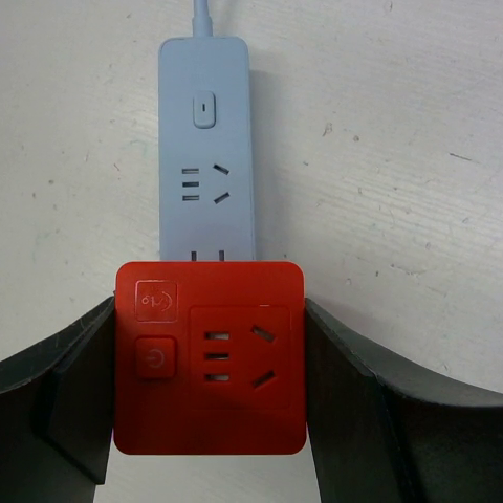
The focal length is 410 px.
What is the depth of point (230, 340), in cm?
12.6
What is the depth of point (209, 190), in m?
0.18
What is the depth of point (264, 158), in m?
0.22
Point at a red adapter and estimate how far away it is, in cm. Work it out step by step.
Position in the image: (210, 332)
Endpoints: (210, 262), (210, 454)
Size in the image = 454 - 262 = 192 px
Actual size ≈ 5.8 cm
Distance from the camera = focal length × actual size / size in the image = 410 × 5.8 / 192 = 12.4 cm
